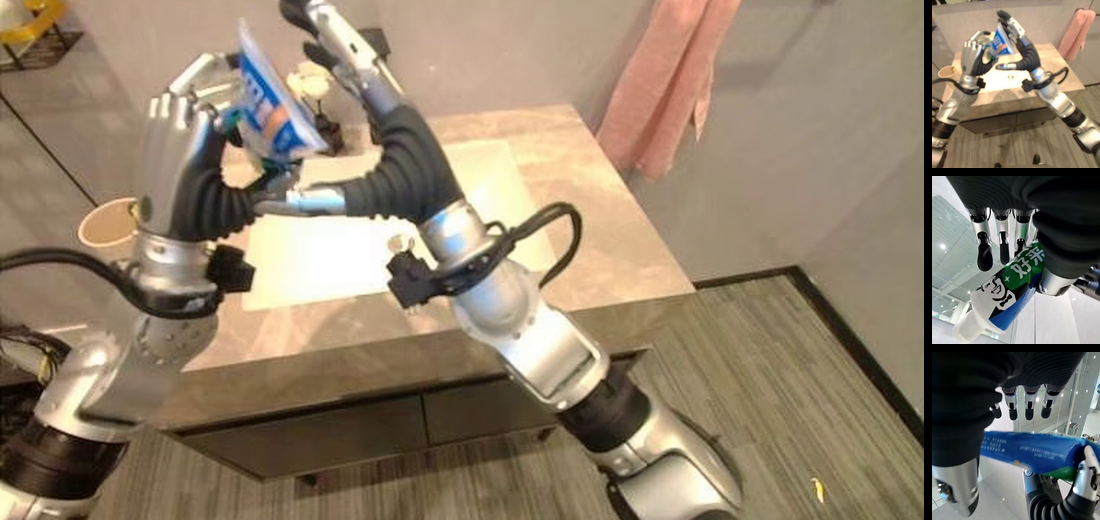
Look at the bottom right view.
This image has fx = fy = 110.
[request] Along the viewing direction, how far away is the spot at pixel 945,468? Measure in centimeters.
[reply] around 6.1cm
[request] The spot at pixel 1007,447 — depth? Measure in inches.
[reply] around 6.2in
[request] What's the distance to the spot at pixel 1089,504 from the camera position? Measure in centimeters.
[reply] around 12.6cm
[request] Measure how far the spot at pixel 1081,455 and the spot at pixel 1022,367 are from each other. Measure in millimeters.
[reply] around 127mm
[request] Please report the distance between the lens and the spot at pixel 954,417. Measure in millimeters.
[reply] around 49mm
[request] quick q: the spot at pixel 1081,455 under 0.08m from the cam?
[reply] no
